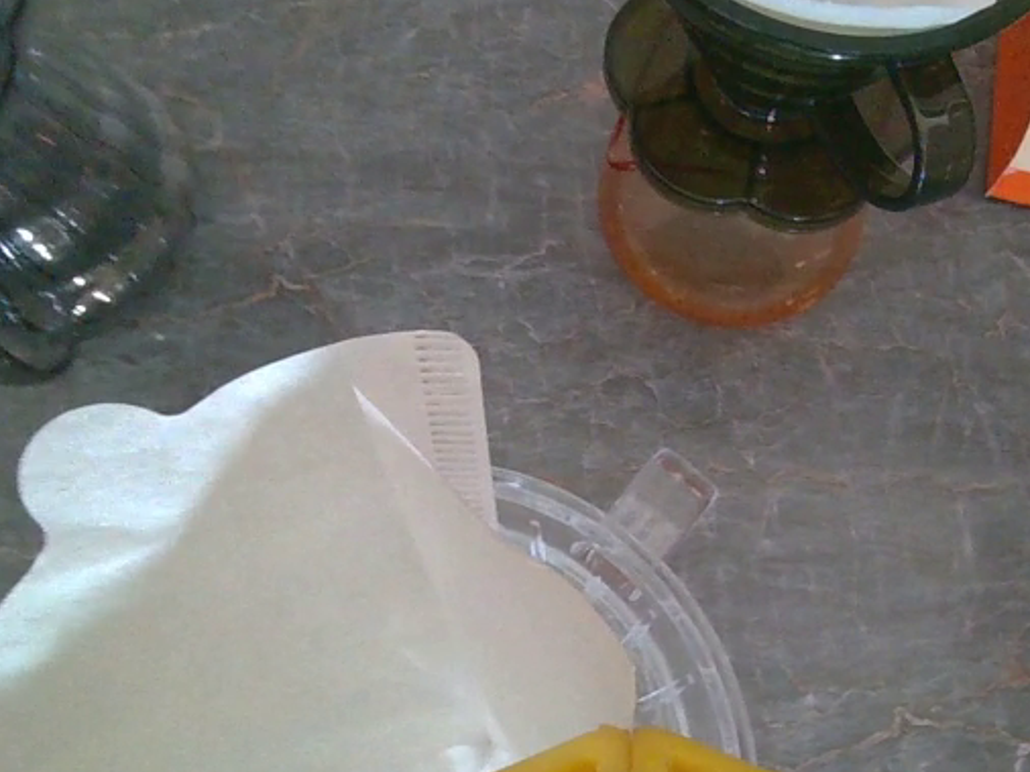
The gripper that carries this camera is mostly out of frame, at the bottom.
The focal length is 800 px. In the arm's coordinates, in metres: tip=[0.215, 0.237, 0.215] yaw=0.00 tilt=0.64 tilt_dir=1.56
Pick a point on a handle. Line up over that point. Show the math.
Handle: pixel (933, 90)
Where the gripper would land: (631, 668)
Error right in the picture: about 0.060 m
Error up in the picture: about 0.123 m
Picture right, in the arm's axes = (cos(yaw), sin(yaw)) = (cos(0.00), sin(0.00)) = (1.000, 0.000)
Picture up, in the arm's axes = (-sin(yaw), cos(yaw)) = (0.000, 1.000)
Move = error right * picture right + error up * picture up = 0.060 * (1.000, 0.000) + 0.123 * (0.000, 1.000) = (0.060, 0.123) m
Target = tip + move = (0.215, 0.237) + (0.060, 0.123) = (0.275, 0.360) m
Length of the move = sqrt(0.060^2 + 0.123^2) = 0.137 m
Lined up before moving (within 0.02 m)? 0.137 >= 0.02, so no
